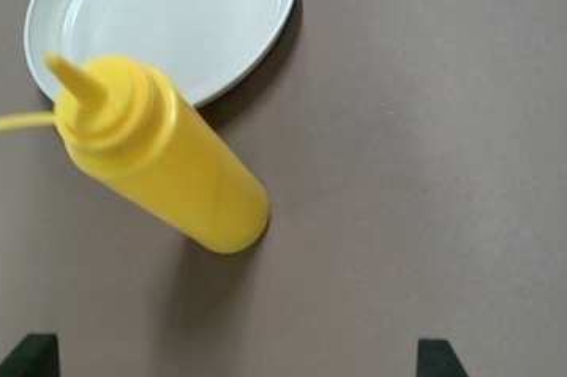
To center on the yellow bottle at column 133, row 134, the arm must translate left.
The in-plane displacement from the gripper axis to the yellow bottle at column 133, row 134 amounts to 1.6 inches to the left and 2.0 inches up.
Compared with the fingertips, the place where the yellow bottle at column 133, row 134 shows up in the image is higher.
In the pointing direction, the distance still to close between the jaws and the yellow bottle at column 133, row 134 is 2.2 inches.
